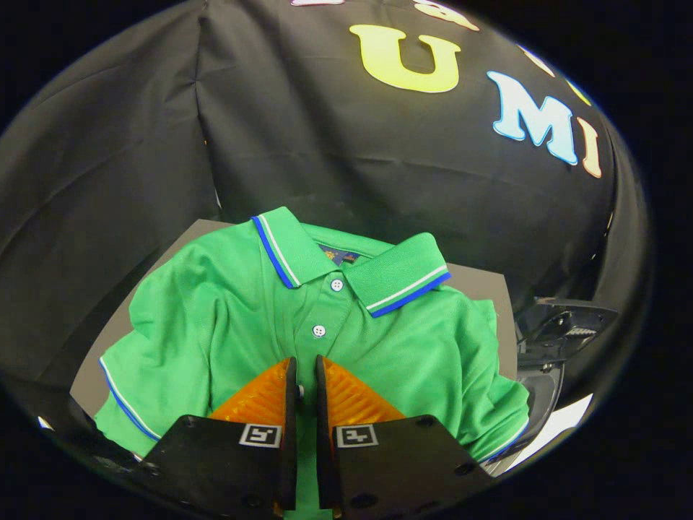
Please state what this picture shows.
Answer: The picture shows a green polo shirt with blue and white trim lying on a grey surface in front of a robotic gripper.
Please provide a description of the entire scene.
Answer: A green short-sleeved polo shirt is laid out on a grey surface, with black fabric behind it bearing colourful letters. A gripper with black parts and orange fingers extends into view from the bottom, and each side carries a black-and-white square marker.
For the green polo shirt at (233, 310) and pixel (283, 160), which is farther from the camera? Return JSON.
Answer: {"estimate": "pixel (283, 160)"}
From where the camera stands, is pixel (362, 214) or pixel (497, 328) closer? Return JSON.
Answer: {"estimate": "pixel (497, 328)"}
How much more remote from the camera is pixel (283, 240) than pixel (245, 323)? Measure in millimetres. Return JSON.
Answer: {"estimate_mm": 40}
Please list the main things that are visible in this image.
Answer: A polo shirt, a grey board-like surface, black fabric, colourful letters and a gripper with orange fingers are visible.
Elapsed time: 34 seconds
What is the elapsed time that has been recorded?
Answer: 34 seconds
